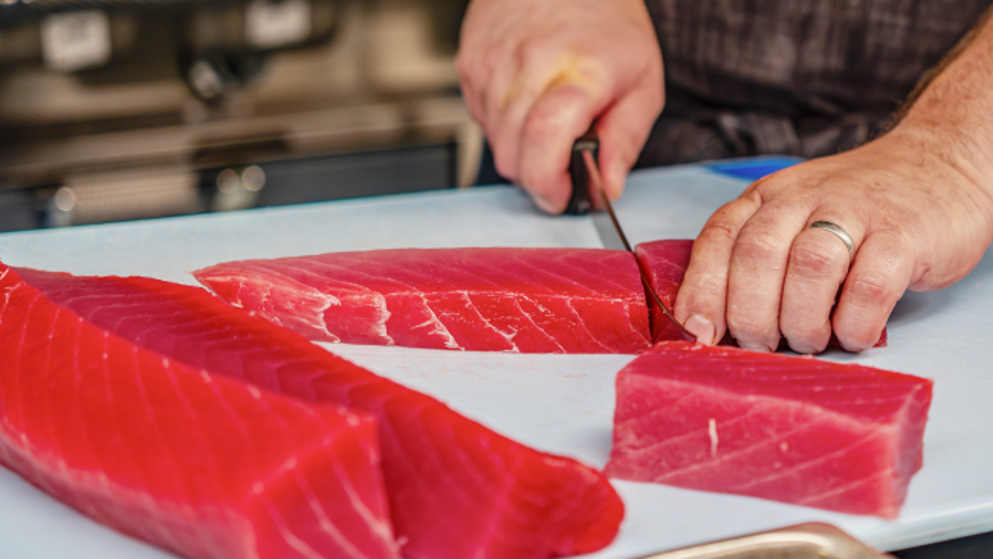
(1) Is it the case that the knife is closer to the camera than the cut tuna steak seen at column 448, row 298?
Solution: no
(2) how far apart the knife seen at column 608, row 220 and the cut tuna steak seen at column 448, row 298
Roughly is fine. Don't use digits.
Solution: thirteen centimetres
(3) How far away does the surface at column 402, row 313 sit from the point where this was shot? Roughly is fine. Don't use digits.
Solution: fifty-six centimetres
